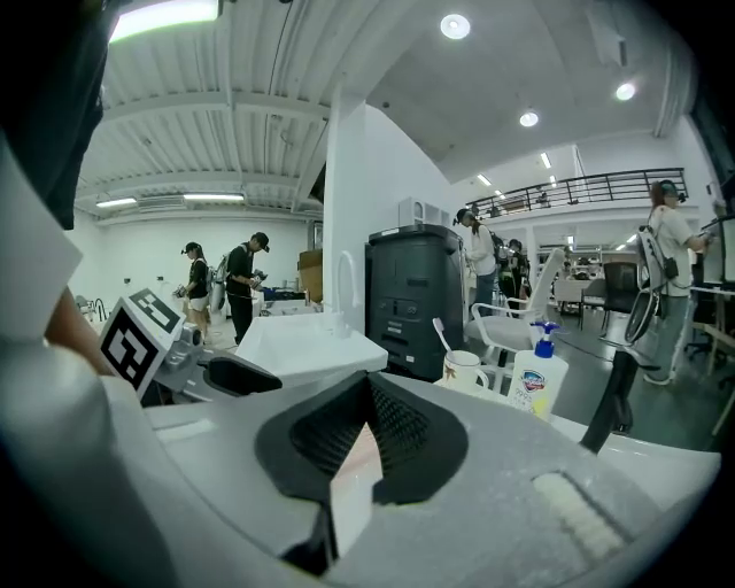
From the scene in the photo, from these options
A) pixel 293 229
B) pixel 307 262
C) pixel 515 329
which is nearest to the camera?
pixel 515 329

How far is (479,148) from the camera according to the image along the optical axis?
417.9 centimetres

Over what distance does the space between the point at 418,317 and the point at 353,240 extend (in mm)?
631

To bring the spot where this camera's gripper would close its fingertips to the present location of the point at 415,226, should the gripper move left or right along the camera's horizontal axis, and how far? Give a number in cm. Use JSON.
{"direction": "right", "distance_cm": 26.0}

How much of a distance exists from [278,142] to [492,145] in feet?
19.961

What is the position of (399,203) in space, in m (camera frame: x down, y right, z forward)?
(-1.257, 0.450, 2.385)

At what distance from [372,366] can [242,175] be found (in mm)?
3424

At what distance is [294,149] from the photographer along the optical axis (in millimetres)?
1952

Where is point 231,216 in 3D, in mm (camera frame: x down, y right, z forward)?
(-1569, -2942, 3013)

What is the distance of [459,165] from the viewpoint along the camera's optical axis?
4.959m

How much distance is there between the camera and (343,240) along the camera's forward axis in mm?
1080

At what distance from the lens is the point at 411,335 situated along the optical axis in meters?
0.959

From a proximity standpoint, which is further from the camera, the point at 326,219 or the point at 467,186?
the point at 467,186

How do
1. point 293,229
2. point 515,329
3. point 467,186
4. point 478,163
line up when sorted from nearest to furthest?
point 515,329 < point 293,229 < point 478,163 < point 467,186

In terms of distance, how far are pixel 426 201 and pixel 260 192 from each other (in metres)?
3.247

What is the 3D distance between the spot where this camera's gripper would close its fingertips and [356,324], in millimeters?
1069

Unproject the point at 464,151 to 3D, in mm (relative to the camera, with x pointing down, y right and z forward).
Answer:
(-4723, 3274, 4556)

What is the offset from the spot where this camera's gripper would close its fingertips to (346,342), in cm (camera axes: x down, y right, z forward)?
(14.1, -7.3, 50.7)

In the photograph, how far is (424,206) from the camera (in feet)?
7.686

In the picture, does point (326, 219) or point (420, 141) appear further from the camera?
point (420, 141)

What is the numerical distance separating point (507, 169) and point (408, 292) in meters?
6.571

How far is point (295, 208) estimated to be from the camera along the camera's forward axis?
11.404 feet

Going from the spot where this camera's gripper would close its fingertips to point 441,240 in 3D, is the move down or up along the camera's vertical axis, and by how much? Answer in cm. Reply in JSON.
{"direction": "up", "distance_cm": 31.9}

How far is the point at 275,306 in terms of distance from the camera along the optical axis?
1324mm

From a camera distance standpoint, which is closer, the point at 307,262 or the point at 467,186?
the point at 307,262

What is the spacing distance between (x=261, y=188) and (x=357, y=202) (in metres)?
3.000

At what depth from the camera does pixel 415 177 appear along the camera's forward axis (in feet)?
8.284
